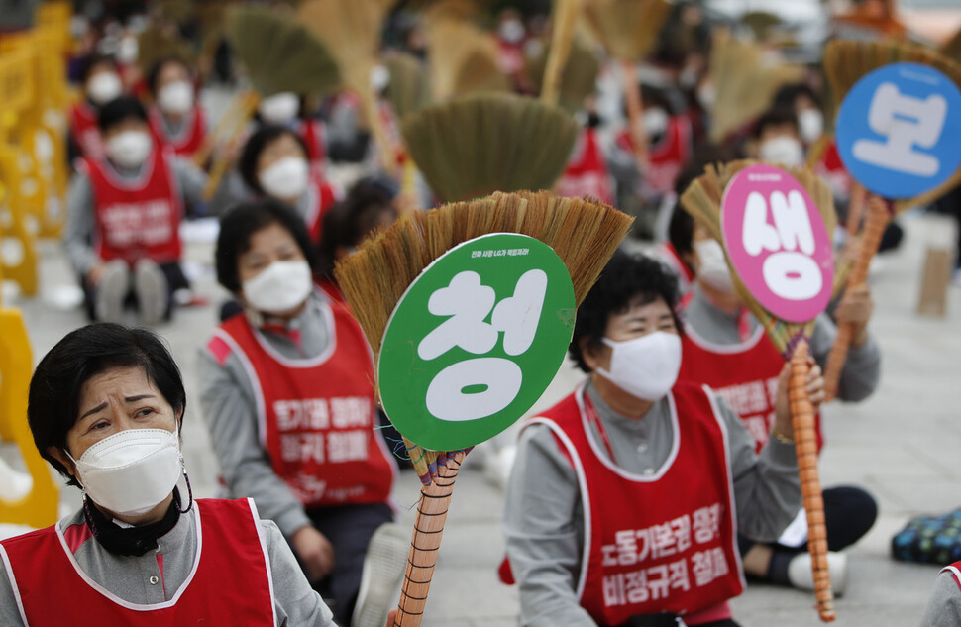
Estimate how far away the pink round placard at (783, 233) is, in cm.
245.9
